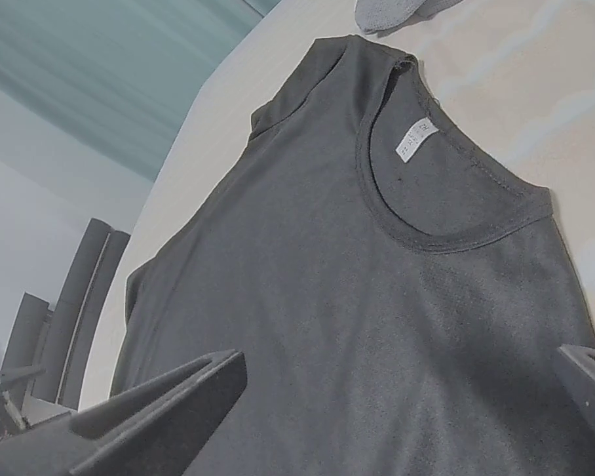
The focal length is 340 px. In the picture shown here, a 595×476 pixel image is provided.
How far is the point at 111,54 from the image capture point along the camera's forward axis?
1.744 metres

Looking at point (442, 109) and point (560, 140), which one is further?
point (442, 109)

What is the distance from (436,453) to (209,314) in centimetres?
26.6

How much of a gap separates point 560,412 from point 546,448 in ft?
0.046

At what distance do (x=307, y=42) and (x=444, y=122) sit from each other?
421mm

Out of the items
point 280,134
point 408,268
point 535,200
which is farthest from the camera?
point 280,134

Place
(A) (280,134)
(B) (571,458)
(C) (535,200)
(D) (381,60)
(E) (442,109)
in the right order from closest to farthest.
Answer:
1. (B) (571,458)
2. (C) (535,200)
3. (E) (442,109)
4. (D) (381,60)
5. (A) (280,134)

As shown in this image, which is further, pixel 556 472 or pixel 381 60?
pixel 381 60

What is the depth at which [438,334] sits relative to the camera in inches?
5.62

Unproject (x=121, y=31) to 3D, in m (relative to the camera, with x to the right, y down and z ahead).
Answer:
(-1.020, -1.054, 1.610)

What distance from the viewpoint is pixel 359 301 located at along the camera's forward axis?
0.192 m

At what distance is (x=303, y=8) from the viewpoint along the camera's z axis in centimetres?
67.9

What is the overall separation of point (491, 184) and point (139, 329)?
525mm

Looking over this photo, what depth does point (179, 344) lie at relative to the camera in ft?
1.255

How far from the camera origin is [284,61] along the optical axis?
0.566 meters

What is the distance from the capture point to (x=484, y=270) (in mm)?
135

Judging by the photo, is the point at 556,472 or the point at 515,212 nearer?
the point at 556,472

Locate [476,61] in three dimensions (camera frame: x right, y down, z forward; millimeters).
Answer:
(119, -120, 189)

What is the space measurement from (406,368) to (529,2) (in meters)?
0.253

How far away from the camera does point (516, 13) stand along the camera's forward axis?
173mm

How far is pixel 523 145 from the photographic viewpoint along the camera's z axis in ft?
0.464

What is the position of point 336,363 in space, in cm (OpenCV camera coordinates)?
(2.0, 7.1, 18.9)

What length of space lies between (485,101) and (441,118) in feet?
0.099
